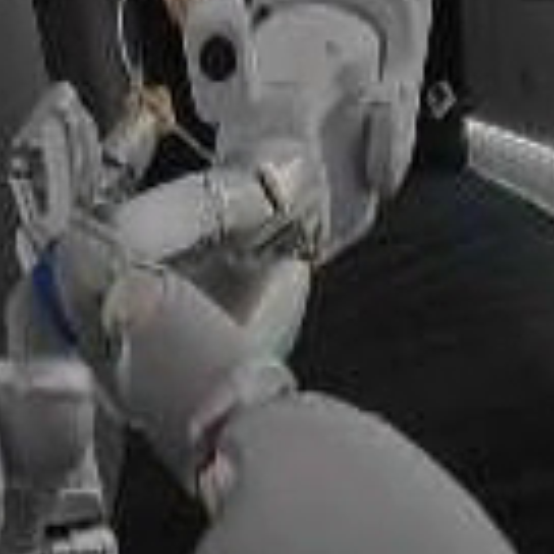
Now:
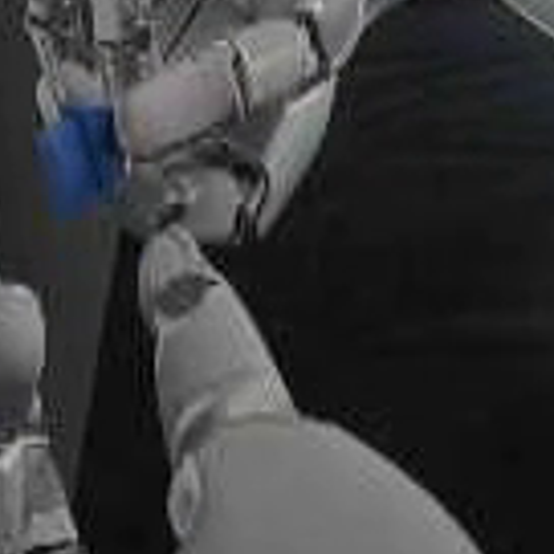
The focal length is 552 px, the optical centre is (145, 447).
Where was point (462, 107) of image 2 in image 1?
[444, 284]
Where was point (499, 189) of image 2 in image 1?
[485, 358]
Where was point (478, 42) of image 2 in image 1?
[454, 219]
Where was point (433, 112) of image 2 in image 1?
[417, 293]
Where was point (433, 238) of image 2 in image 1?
[426, 418]
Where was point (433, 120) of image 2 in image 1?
[418, 301]
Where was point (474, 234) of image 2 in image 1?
[466, 407]
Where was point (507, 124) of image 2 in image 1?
[488, 292]
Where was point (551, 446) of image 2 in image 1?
out of view
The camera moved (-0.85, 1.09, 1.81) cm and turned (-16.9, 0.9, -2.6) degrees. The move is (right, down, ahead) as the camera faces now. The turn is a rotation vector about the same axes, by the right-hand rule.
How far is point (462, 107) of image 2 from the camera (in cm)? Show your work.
Same point in image 1: (444, 284)
Lens distortion: too large to triangulate
Depth ≈ 156.6 cm
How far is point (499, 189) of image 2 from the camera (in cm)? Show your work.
Same point in image 1: (485, 358)
Lens distortion: too large to triangulate
Depth ≈ 128.7 cm
